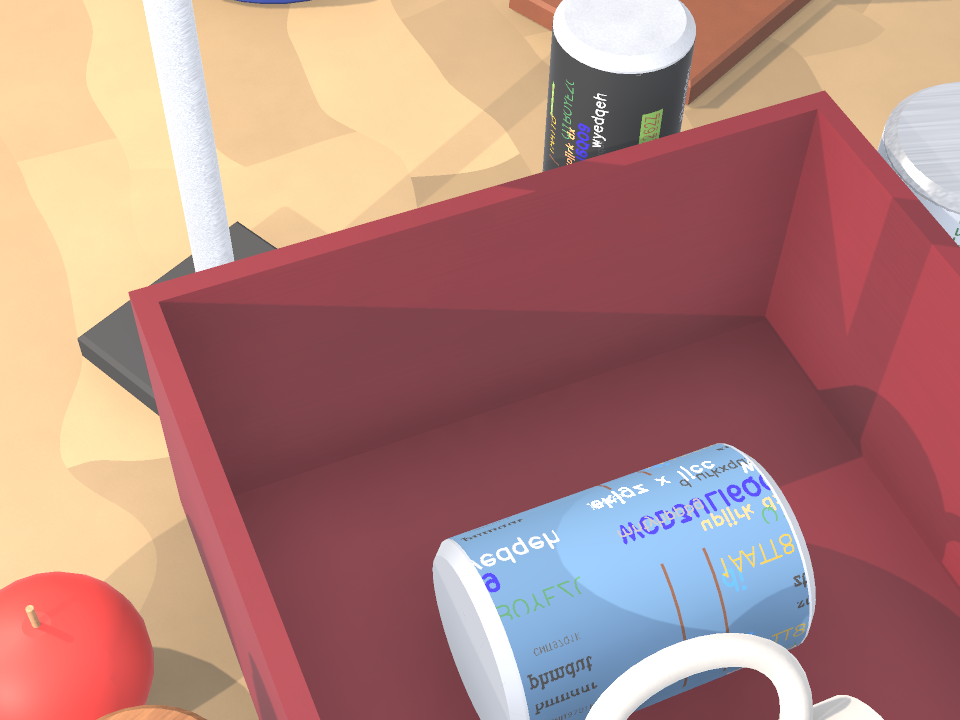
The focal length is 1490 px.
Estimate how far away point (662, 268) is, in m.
0.571
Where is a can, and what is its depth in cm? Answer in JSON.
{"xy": [621, 583], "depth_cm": 46.4}
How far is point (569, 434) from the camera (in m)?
0.588
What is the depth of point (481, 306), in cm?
54.3
